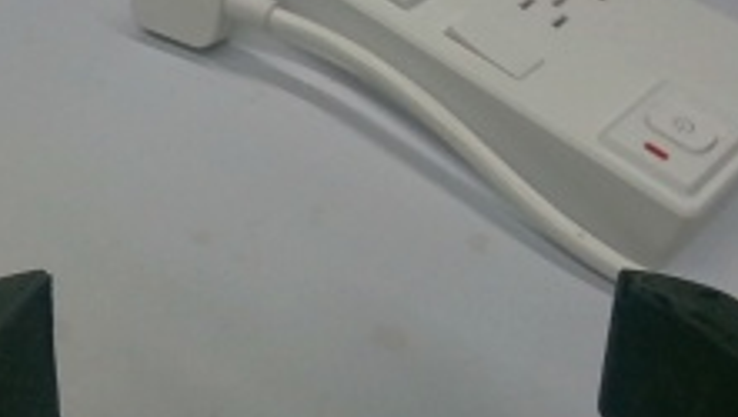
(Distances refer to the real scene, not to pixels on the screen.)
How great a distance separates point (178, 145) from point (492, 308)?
10.8 cm

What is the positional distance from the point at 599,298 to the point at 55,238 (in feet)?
0.50

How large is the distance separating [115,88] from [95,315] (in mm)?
91

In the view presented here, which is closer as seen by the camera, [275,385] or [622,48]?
[275,385]

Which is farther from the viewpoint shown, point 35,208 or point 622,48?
point 622,48

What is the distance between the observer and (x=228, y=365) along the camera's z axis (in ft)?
0.59

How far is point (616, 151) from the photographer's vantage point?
0.21 metres

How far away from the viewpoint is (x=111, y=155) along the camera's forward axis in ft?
0.72

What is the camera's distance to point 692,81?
0.757ft

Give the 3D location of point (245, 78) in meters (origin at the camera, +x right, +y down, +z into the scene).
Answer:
(-0.043, -0.045, 0.250)

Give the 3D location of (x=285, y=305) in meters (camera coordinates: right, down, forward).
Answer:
(-0.023, 0.026, 0.194)

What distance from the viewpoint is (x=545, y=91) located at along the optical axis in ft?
0.73

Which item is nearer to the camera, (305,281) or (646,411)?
(646,411)

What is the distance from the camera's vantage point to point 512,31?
239mm

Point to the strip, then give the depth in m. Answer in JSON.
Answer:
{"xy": [525, 31], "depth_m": 0.240}

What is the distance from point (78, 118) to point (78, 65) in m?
0.03

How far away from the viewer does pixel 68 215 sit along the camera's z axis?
0.668 feet

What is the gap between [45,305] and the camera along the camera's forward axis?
0.09 meters
